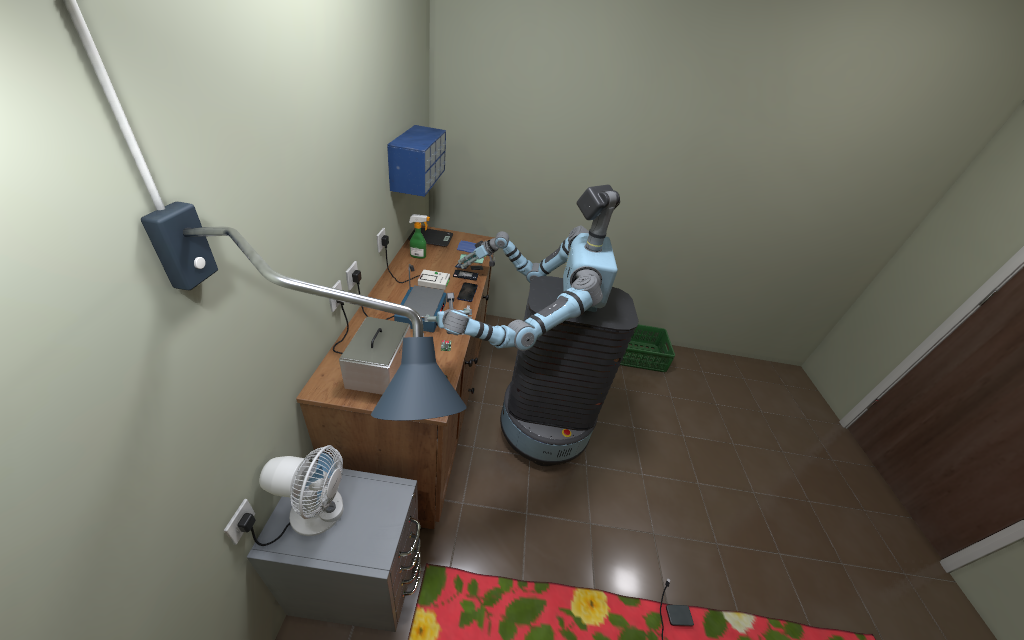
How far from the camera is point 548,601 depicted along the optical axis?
154.7 centimetres

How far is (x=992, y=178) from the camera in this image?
1955 mm

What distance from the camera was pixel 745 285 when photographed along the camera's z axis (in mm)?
2621

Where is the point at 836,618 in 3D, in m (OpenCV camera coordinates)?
(1.378, 1.268, 1.643)

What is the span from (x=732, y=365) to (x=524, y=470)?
1.874 meters

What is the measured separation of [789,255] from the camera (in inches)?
97.05

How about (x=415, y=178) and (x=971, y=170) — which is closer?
(x=415, y=178)

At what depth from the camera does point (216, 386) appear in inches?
34.08

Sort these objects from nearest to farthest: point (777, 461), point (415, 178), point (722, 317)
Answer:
point (415, 178) < point (777, 461) < point (722, 317)

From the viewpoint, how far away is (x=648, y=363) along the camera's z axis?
2.757 metres

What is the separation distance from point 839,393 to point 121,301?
11.553 feet

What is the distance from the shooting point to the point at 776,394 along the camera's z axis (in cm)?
270.3

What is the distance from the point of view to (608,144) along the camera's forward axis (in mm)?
2169

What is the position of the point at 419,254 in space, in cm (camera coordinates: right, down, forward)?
(-46.7, -33.1, 195.4)

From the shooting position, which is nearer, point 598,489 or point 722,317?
point 598,489

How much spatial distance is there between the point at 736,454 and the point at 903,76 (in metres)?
2.078

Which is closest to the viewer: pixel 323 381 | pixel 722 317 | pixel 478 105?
pixel 323 381

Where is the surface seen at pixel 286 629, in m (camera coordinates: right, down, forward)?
(-0.801, 1.099, 1.374)

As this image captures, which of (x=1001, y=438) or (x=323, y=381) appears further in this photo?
(x=1001, y=438)

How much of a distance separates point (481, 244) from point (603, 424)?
4.200ft

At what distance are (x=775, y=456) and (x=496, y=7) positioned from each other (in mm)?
2846

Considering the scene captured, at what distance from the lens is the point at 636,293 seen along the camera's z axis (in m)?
2.737

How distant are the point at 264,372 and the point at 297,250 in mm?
347
